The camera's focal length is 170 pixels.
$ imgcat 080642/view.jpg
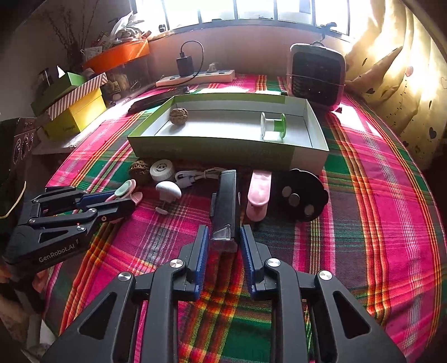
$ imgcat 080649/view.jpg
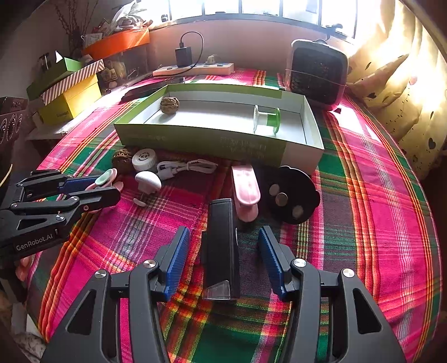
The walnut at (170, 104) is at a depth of 23.4 centimeters.
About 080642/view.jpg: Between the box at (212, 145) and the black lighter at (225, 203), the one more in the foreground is the black lighter.
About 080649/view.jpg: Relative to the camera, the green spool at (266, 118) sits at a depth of 18.9 centimeters.
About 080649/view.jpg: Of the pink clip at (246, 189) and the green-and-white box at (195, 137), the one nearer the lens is the pink clip.
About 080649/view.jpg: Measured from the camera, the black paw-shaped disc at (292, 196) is 12.4 centimeters away.
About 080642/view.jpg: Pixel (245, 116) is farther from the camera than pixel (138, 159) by 4.2 centimeters.
